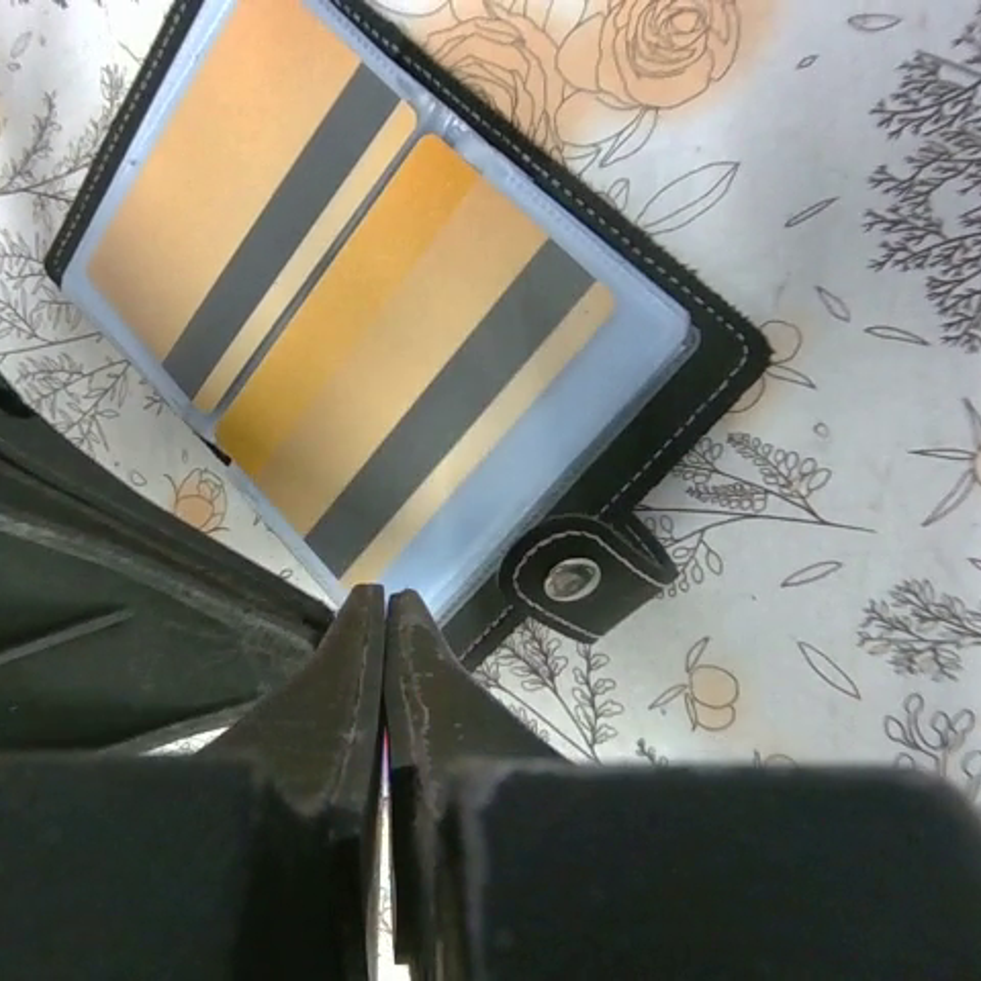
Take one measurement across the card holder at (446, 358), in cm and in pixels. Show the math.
True span ≈ 9.9 cm
Opposite edges: (252, 498), (540, 150)
Span in the image = √((540 − 252)² + (498 − 150)²) = 452 px
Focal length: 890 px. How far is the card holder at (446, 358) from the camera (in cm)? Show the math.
Distance = focal length × true span / span in the image = 890 × 9.9 / 452 = 19.5 cm
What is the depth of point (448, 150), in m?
0.177
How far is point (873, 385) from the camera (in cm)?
15.6
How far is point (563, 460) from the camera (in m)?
0.175
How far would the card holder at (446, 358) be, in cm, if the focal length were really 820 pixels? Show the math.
Distance = focal length × true span / span in the image = 820 × 9.9 / 452 = 18.0 cm
